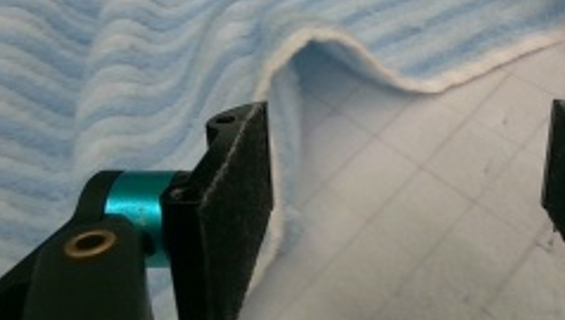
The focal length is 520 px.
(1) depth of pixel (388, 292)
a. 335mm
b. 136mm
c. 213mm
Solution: b. 136mm
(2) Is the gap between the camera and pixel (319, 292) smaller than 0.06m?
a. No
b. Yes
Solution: a. No
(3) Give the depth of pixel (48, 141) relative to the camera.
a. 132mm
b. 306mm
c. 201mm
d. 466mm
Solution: c. 201mm
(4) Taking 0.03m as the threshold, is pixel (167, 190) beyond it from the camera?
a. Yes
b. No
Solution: a. Yes
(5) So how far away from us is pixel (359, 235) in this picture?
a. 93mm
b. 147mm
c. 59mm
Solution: b. 147mm
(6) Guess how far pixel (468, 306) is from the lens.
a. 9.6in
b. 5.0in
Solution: b. 5.0in
